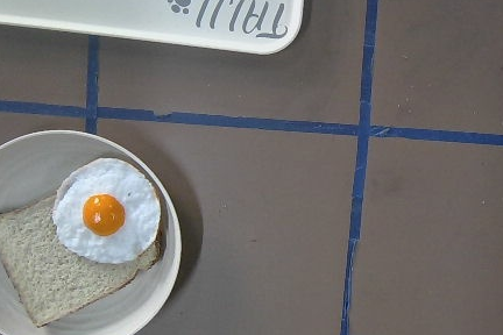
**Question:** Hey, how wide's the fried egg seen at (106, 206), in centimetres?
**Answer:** From the image, the width of the fried egg seen at (106, 206) is estimated at 8.6 cm.

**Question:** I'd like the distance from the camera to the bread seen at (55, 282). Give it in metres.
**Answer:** The camera sees the bread seen at (55, 282) at a depth of 0.467 m.

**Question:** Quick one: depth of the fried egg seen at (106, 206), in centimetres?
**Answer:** From the viewpoint of this photo, the fried egg seen at (106, 206) is 45.0 cm away.

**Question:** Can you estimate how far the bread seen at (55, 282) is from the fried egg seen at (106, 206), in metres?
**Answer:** Straight-line distance, the fried egg seen at (106, 206) to the bread seen at (55, 282): 0.086 m.

